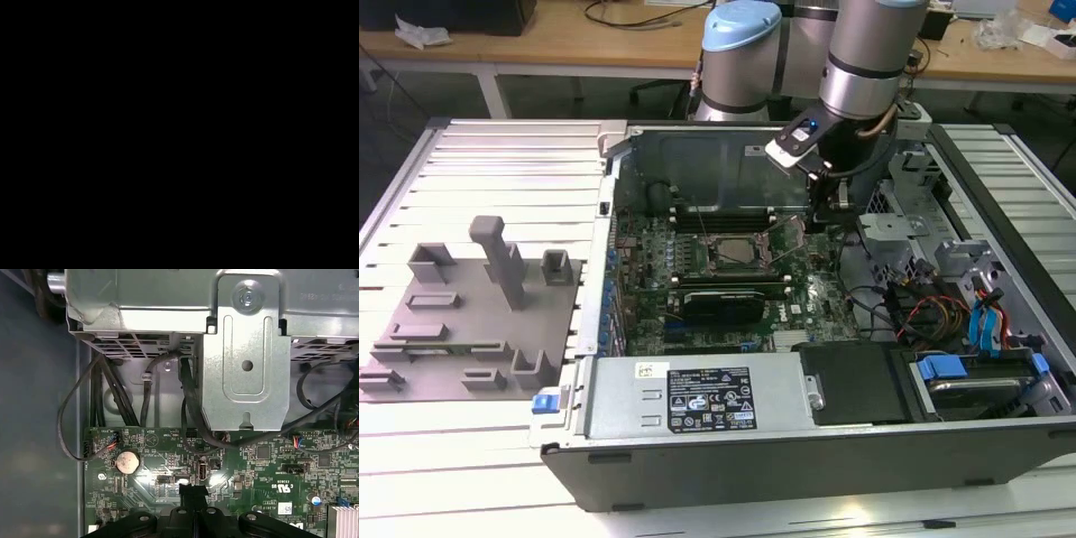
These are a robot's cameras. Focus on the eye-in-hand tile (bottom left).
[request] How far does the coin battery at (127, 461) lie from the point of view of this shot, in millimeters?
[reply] Roughly 201 mm
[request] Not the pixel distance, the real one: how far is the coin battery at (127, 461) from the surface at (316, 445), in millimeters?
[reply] Roughly 176 mm
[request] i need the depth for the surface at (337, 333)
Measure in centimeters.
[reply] Roughly 13.0 cm
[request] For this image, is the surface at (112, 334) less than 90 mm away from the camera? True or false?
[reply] False
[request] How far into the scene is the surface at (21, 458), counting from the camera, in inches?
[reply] Roughly 4.9 in
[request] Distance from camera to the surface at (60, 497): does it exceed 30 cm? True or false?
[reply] False
